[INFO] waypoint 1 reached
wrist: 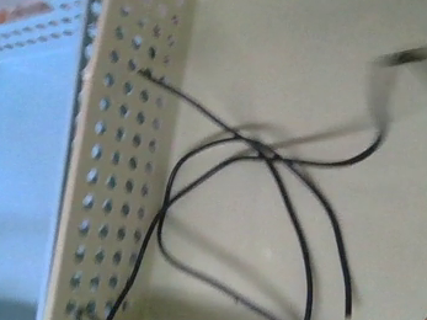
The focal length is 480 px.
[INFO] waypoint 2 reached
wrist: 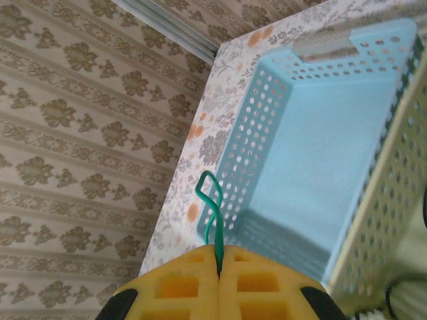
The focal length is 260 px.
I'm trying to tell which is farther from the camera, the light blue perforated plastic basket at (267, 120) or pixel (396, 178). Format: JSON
{"result": "light blue perforated plastic basket at (267, 120)"}
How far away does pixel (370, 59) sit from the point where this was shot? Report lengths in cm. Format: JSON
{"result_cm": 28.7}
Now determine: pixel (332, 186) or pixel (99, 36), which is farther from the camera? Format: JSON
{"result": "pixel (99, 36)"}
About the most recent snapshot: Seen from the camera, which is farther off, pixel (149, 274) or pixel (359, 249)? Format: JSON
{"result": "pixel (359, 249)"}
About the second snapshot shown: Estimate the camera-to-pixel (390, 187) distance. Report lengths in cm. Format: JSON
{"result_cm": 21.9}
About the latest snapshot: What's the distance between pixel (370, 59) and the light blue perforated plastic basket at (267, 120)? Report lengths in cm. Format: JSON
{"result_cm": 16.3}
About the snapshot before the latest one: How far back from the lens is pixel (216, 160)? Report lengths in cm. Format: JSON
{"result_cm": 31.5}
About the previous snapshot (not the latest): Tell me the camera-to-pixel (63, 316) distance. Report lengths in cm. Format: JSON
{"result_cm": 25.8}
